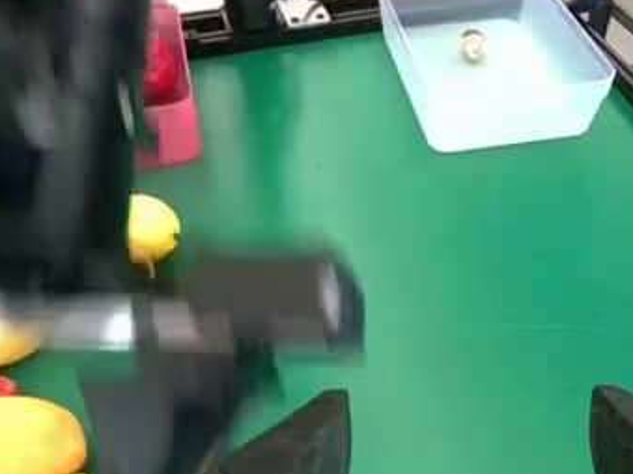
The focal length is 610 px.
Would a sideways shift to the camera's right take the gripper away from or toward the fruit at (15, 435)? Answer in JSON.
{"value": "away from"}

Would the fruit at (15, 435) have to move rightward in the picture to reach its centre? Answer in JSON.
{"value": "yes"}

